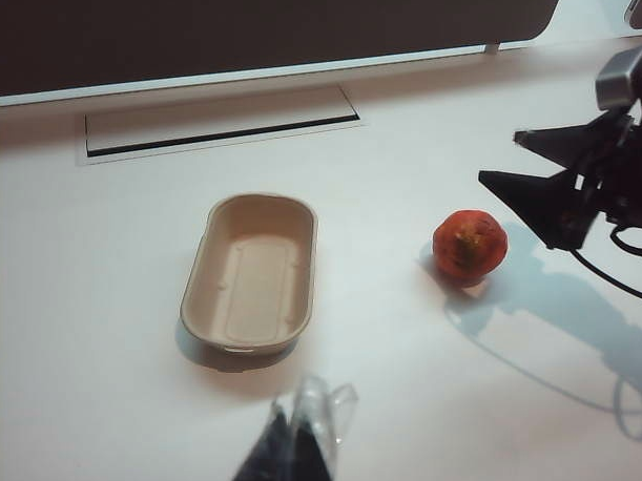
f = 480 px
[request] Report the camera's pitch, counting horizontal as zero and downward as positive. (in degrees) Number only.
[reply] 48
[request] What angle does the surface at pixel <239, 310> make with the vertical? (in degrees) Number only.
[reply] 89
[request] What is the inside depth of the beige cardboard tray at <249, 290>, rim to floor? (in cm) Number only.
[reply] 4.9
